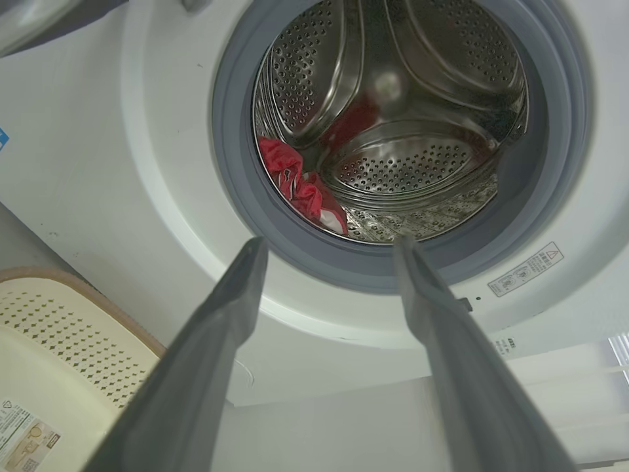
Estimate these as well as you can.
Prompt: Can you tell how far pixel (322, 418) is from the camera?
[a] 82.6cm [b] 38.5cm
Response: a

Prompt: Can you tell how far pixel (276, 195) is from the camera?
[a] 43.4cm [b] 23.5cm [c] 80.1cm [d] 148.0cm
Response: a

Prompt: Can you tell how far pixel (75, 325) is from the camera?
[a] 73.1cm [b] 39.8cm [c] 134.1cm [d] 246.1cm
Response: b

